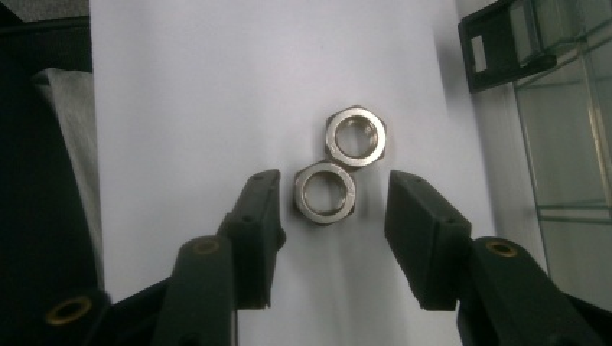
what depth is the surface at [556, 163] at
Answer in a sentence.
It's 101 mm away.
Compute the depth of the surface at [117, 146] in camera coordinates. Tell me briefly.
Depth: 119 mm.
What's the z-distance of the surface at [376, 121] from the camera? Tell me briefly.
107 mm or so.
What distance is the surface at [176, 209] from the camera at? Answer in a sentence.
The surface at [176, 209] sits about 117 mm away.
